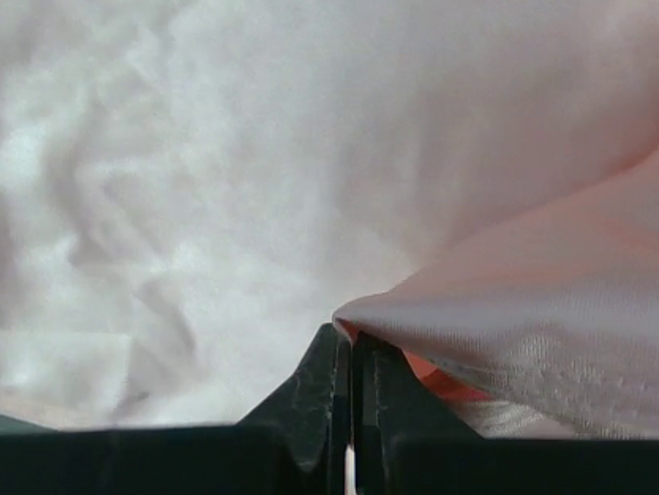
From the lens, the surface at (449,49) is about 7.2 inches away.
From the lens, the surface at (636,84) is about 7.0 inches away.
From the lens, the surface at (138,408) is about 9.6 inches away.
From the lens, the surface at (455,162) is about 7.6 inches away.
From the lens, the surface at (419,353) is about 5.3 inches away.
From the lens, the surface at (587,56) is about 7.0 inches away.
